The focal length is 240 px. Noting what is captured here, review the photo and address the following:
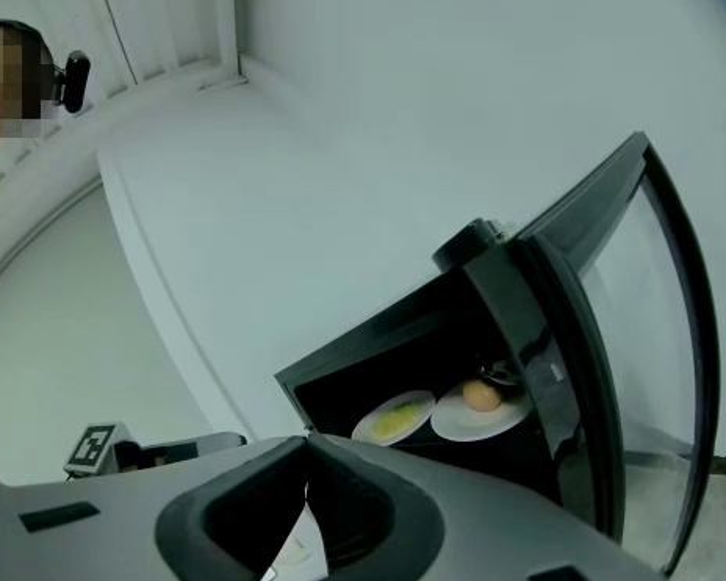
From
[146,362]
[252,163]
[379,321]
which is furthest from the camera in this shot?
[252,163]

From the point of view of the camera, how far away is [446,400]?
0.306 metres

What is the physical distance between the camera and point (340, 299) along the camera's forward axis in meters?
0.893

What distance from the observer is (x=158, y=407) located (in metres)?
0.628

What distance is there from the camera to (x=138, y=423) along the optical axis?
0.574m

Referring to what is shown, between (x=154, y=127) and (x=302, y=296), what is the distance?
1.399 metres

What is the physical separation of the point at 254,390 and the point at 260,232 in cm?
61.7

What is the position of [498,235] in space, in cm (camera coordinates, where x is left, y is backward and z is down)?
(-7.3, -12.4, -3.0)

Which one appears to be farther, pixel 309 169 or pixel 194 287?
pixel 309 169

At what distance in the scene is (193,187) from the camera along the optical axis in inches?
34.44

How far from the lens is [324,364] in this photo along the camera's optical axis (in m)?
0.285

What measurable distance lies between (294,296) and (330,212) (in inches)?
16.20

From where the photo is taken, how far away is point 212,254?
805mm

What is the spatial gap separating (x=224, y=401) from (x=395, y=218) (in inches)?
38.93

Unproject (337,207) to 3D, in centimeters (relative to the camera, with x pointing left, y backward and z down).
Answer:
(10.5, -102.3, -36.6)

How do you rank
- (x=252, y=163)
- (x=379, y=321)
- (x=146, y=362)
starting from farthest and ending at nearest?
1. (x=252, y=163)
2. (x=146, y=362)
3. (x=379, y=321)

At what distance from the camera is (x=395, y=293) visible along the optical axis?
0.961 meters

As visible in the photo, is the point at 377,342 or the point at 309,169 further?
the point at 309,169

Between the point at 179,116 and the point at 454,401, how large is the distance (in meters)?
1.827

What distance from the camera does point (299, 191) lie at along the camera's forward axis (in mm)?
1005

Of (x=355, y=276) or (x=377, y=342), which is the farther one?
(x=355, y=276)

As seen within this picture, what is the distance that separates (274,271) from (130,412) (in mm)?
841

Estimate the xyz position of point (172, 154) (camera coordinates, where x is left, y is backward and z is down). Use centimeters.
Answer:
(92.6, -90.3, -74.6)
